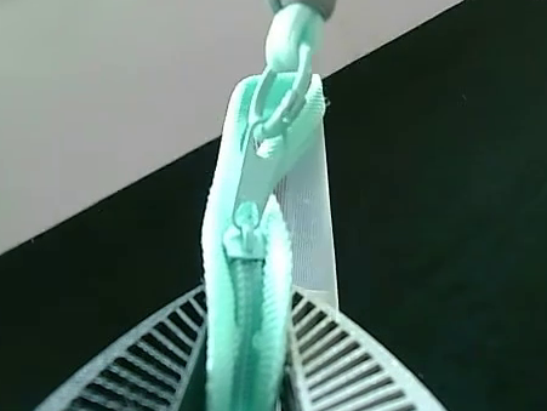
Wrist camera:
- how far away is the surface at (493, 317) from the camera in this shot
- From the viewpoint of this photo, the surface at (493, 317) is 400mm away.
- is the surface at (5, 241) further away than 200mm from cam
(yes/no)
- yes
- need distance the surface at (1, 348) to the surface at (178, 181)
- distance from the surface at (1, 348) to the surface at (178, 181) is roughly 259mm
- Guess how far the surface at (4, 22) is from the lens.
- In camera coordinates, the surface at (4, 22) has a depth of 497mm.
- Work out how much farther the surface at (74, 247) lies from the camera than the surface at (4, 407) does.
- The depth gap between the surface at (4, 407) and the farther surface at (74, 247) is 157mm.
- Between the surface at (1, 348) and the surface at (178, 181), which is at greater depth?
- Comparing how far the surface at (1, 348) and the surface at (178, 181) are from the camera, the farther is the surface at (178, 181).
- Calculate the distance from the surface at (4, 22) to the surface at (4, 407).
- The real-world distance between the surface at (4, 22) and the surface at (4, 407) is approximately 327mm.
